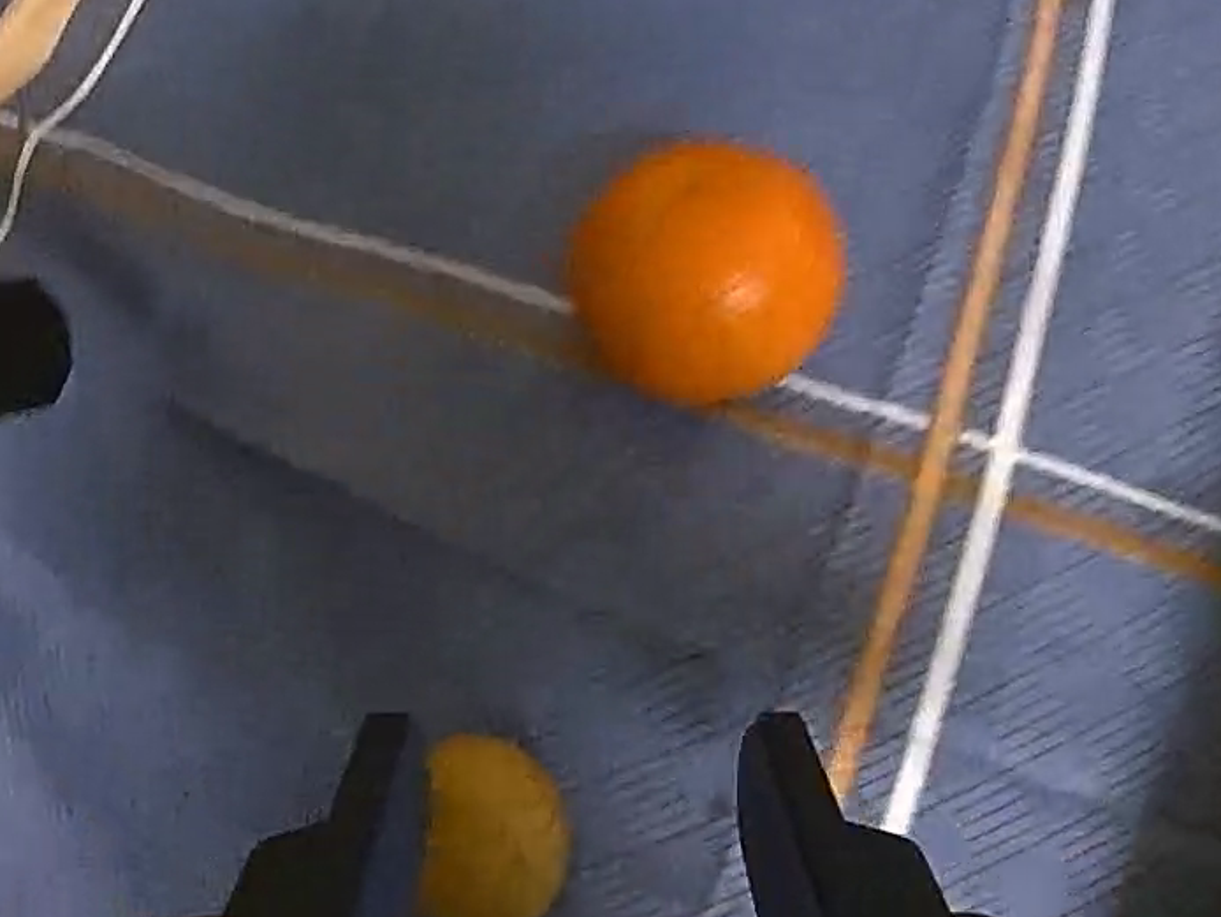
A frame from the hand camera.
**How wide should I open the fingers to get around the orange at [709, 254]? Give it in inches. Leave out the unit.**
1.5

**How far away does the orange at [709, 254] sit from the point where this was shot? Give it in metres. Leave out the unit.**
0.139

